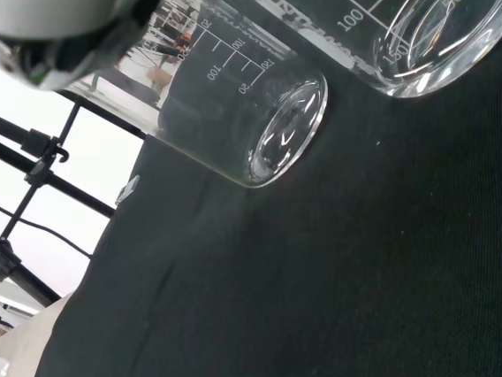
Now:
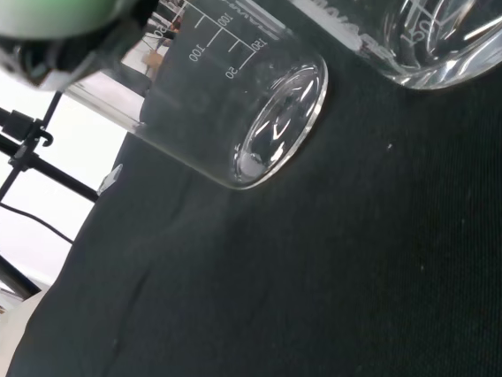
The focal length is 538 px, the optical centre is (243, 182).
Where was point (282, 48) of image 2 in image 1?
[287, 67]
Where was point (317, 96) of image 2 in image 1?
[319, 107]
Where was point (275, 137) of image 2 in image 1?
[283, 143]
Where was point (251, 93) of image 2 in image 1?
[261, 105]
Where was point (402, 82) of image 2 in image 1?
[389, 93]
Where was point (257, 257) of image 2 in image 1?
[272, 241]
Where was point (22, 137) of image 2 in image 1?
[40, 154]
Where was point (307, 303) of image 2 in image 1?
[315, 270]
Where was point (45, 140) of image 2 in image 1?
[61, 156]
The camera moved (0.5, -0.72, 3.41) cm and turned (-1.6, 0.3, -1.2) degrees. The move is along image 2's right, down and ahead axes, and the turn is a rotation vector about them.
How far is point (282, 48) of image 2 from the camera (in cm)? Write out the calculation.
Match in image 1: (287, 67)
Lens distortion: small
With the camera's turn undone = (287, 67) rotated by (1.6, -0.3, 1.2) degrees = (287, 52)
Parallax in x = 287 − 282 = 5 px, too small to triangulate
Depth by eye ≈ 21.4 cm
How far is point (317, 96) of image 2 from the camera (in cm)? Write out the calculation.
Match in image 1: (319, 107)
Lens distortion: small
With the camera's turn undone = (319, 107) rotated by (1.6, -0.3, 1.2) degrees = (318, 93)
Parallax in y = 93 − 96 = -3 px, too small to triangulate
Depth by eye ≈ 19.1 cm
